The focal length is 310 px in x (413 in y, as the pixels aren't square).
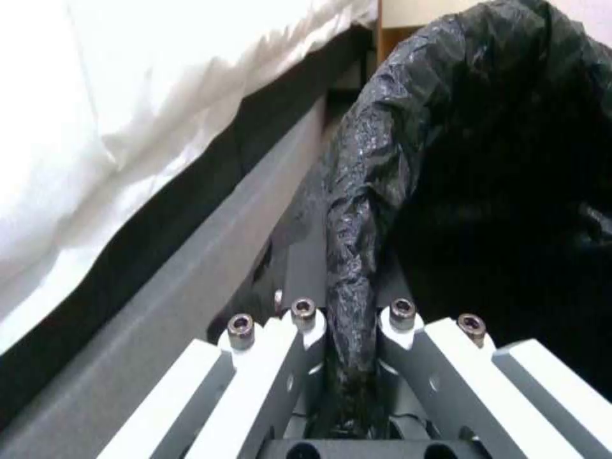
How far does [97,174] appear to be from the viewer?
0.855ft

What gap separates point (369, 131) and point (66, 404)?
35.4 cm

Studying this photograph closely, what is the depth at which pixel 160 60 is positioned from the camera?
11.77 inches

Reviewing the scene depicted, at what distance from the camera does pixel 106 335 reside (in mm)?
339

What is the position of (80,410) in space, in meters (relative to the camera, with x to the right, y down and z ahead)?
(-0.232, 0.135, 0.317)

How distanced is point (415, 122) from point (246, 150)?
1.505ft

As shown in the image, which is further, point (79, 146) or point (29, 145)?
point (79, 146)

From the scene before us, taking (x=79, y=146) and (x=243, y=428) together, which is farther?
(x=79, y=146)

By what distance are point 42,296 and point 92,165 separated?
0.272 feet

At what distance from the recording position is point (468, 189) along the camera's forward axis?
17.5cm

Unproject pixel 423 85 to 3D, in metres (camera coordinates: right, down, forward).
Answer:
(0.047, -0.045, 0.127)

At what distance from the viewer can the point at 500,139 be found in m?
0.161

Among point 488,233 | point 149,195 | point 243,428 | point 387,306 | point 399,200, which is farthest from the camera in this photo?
point 149,195

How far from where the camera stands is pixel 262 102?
0.571 metres

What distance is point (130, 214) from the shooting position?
0.319 m

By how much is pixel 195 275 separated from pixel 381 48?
34.09 inches

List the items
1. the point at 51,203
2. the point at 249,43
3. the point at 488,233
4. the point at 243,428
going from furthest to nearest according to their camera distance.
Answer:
the point at 249,43 > the point at 51,203 > the point at 488,233 > the point at 243,428

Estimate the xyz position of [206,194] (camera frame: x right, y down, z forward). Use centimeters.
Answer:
(-15.0, -4.4, 46.6)

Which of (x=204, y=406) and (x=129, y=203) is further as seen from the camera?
(x=129, y=203)

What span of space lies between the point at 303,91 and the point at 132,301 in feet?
1.701

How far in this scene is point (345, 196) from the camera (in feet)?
0.362

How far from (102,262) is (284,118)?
0.427 metres

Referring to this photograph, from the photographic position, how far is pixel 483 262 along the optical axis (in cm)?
19.4
